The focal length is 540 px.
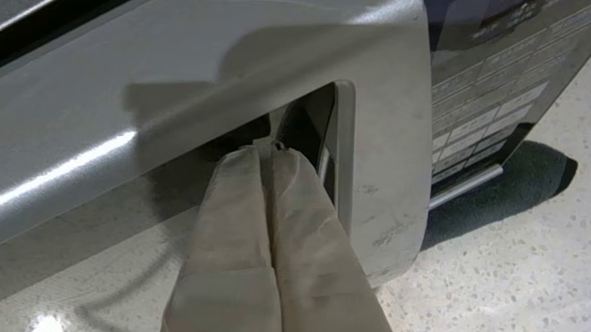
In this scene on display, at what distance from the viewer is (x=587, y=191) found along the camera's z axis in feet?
1.202

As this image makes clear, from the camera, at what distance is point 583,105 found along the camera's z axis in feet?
1.275

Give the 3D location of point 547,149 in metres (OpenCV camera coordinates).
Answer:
(0.154, -0.009, 0.364)

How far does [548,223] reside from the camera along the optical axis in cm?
36.1

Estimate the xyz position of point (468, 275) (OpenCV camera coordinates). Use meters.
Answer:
(0.106, 0.069, 0.353)

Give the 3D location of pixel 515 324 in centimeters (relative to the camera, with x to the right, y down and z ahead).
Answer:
(13.0, 9.6, 34.0)

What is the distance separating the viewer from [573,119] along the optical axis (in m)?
0.386

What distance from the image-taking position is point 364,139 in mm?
138

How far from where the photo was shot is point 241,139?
0.121 metres

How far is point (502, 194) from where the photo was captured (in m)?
0.352

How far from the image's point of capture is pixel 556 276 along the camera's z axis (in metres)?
0.349

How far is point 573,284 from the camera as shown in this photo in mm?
346
